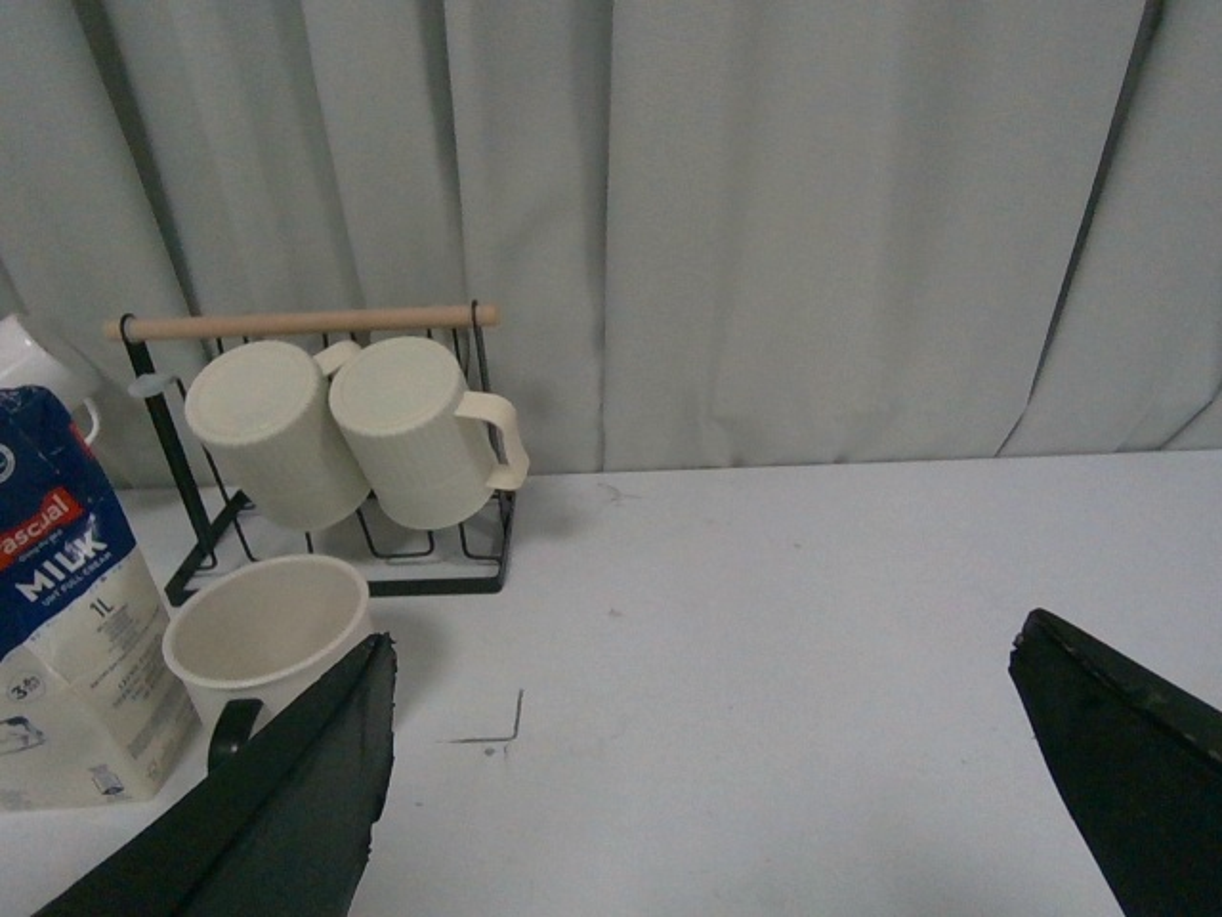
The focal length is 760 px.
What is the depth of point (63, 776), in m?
0.373
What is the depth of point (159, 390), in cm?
43.9
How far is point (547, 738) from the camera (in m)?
0.405
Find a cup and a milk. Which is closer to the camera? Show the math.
Cup: at (268, 633), depth ≈ 41.5 cm
Milk: at (75, 614), depth ≈ 33.6 cm
Comparison: 33.6 < 41.5
Answer: milk
